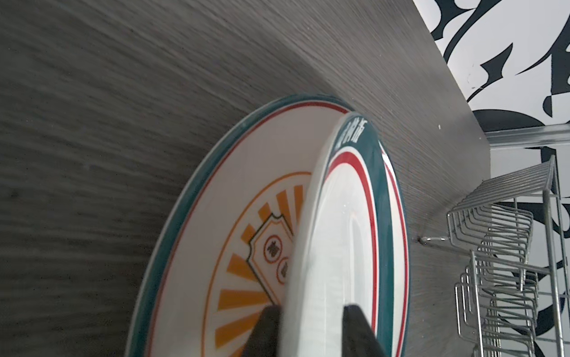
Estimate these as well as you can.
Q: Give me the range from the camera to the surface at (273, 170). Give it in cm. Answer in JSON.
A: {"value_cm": 14.3}
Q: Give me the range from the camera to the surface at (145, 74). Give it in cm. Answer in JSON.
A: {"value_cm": 11.4}
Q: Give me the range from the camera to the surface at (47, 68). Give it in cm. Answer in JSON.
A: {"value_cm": 9.4}
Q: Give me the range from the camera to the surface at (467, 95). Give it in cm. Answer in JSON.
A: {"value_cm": 57.1}
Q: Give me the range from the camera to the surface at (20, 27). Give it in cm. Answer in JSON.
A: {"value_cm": 8.9}
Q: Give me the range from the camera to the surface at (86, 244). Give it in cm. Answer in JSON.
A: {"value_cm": 10.1}
